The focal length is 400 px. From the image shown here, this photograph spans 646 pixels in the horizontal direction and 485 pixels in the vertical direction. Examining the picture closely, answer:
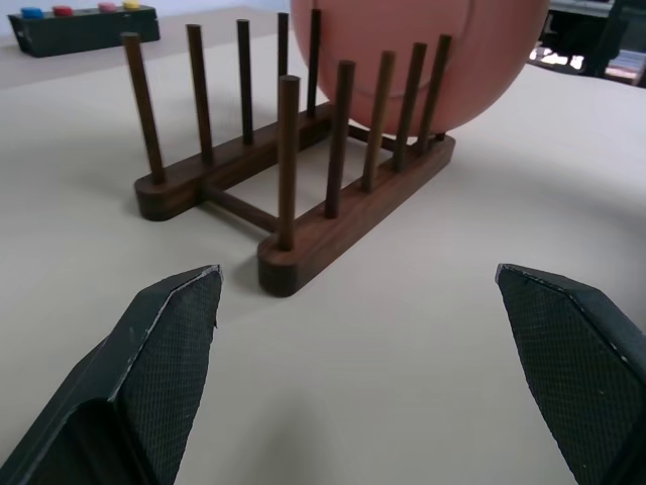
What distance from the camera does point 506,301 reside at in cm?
10.0

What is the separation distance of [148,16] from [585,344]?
58.3 centimetres

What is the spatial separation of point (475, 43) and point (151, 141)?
18.0 cm

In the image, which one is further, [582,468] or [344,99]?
[344,99]

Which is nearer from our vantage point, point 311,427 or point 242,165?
point 311,427

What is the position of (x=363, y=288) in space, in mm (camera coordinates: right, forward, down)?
(18, 183, 20)

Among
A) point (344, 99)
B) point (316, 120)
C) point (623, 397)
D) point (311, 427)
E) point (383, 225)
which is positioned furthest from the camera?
point (316, 120)

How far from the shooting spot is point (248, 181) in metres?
0.25

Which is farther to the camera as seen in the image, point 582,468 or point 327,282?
point 327,282

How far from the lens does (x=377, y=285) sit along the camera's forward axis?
7.28 inches

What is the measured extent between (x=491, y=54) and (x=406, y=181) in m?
0.08

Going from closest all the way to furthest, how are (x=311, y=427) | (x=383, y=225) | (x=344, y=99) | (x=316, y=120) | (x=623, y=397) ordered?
1. (x=623, y=397)
2. (x=311, y=427)
3. (x=344, y=99)
4. (x=383, y=225)
5. (x=316, y=120)

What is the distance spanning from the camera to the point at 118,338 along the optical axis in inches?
2.55

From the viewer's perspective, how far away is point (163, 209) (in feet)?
0.67

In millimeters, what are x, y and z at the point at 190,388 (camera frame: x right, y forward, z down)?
(-27, 79, 29)

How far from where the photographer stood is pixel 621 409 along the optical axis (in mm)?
60

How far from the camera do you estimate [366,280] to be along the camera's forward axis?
0.19 m

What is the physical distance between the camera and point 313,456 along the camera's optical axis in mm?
119

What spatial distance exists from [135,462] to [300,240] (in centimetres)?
12.3

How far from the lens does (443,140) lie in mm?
279

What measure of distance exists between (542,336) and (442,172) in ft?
0.70

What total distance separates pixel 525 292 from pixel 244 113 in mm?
201

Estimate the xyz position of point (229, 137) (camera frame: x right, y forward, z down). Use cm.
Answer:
(-7.1, 29.9, -8.0)
